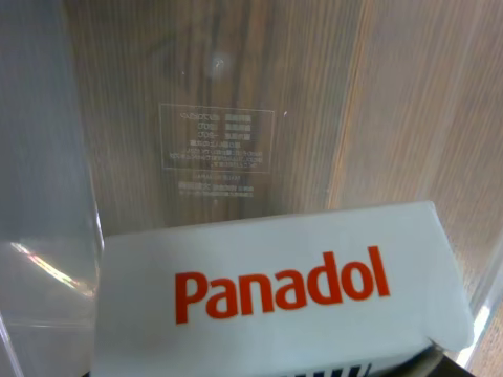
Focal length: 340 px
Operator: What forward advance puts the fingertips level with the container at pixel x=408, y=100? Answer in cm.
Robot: 8 centimeters
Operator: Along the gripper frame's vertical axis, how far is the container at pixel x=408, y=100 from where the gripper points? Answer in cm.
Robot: up by 4 centimeters
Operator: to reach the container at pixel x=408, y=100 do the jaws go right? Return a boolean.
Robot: true
